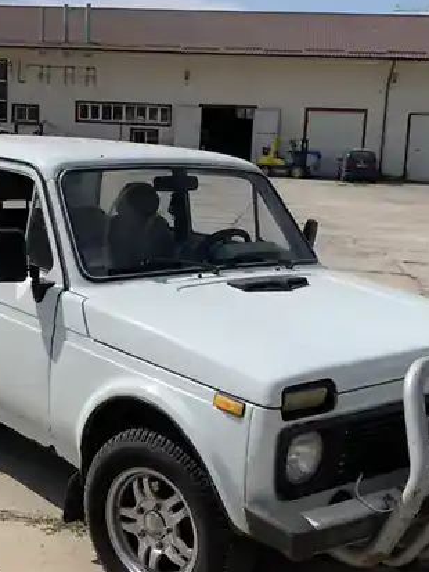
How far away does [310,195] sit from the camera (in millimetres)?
29124

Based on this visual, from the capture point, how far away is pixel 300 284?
425 cm

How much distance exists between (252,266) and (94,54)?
38.3 meters

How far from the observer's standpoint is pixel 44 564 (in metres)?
4.01

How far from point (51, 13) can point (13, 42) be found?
608 centimetres

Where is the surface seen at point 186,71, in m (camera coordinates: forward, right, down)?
(40.59, -1.35, -10.07)

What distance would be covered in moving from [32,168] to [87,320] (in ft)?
3.29

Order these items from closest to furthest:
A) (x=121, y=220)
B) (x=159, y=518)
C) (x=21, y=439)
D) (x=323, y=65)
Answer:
1. (x=159, y=518)
2. (x=121, y=220)
3. (x=21, y=439)
4. (x=323, y=65)

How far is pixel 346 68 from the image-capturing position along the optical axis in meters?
39.8

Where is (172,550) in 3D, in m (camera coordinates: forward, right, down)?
(3.55, -0.18, 1.09)

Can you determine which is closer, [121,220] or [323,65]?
[121,220]

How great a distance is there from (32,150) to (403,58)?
36570 mm

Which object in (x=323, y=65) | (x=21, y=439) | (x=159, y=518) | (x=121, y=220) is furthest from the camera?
(x=323, y=65)

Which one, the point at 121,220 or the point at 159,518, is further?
the point at 121,220

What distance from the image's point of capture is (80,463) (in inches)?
154

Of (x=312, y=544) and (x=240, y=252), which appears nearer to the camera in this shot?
(x=312, y=544)

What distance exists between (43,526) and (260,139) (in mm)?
36708

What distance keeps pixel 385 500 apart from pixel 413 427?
1.02 feet

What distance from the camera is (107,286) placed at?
3946mm

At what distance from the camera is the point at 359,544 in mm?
3222

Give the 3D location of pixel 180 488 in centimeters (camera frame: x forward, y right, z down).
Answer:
(336, -13, 79)

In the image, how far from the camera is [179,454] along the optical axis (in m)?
3.36

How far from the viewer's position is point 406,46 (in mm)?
41141
